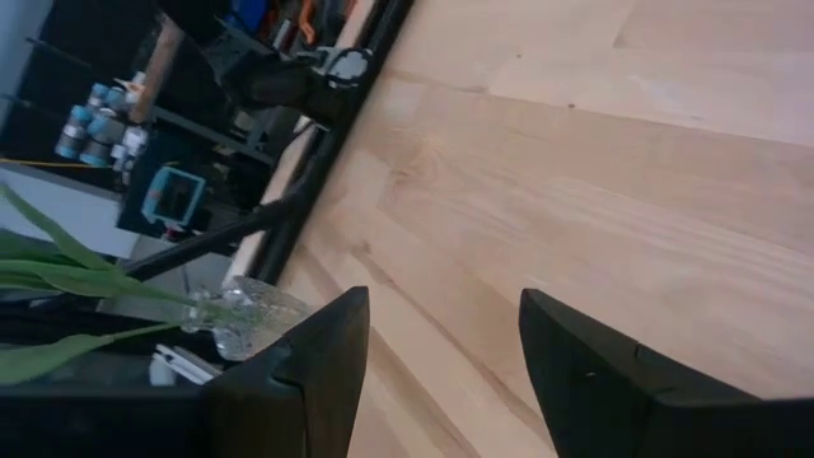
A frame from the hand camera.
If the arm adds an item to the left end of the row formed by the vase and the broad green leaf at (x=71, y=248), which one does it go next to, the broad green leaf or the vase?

The broad green leaf.

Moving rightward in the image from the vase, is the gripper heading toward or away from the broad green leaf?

Away from.

